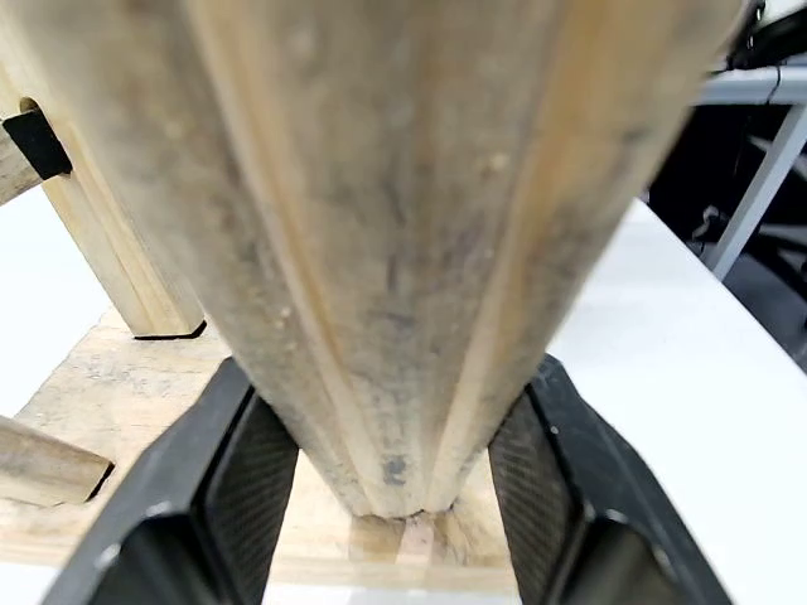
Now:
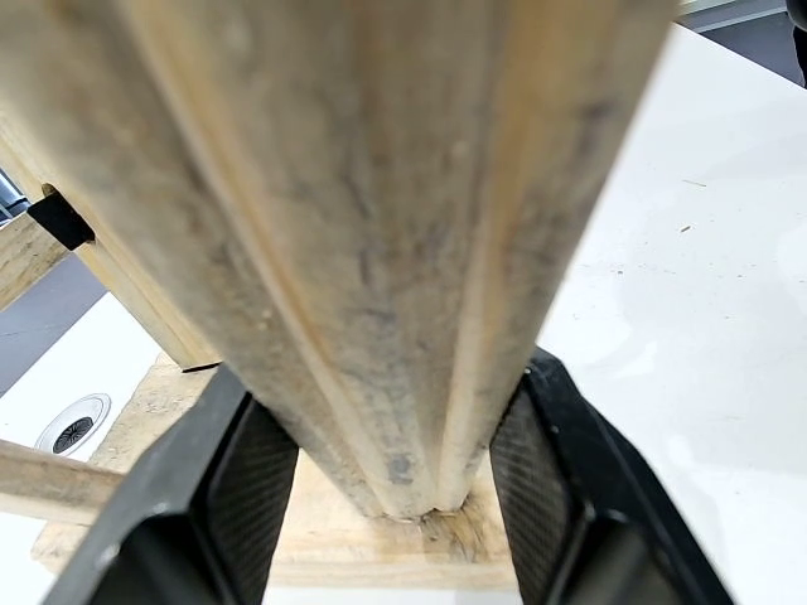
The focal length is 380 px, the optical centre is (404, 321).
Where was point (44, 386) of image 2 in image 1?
out of view
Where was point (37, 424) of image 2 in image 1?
out of view
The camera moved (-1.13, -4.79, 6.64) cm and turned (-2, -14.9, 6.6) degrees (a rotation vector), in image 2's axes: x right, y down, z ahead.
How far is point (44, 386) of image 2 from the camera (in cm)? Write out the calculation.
Match in image 1: out of view, so can't triangulate
Depth by eye ~ 30.0 cm
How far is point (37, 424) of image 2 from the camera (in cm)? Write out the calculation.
Match in image 1: out of view, so can't triangulate
Depth by eye ~ 26.9 cm
